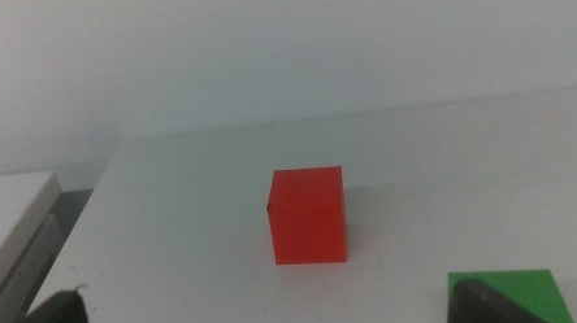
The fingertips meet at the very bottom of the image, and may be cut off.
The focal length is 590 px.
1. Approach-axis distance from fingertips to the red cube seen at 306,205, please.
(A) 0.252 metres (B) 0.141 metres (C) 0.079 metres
(A)
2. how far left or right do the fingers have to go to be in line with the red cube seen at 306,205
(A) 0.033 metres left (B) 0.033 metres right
(B)
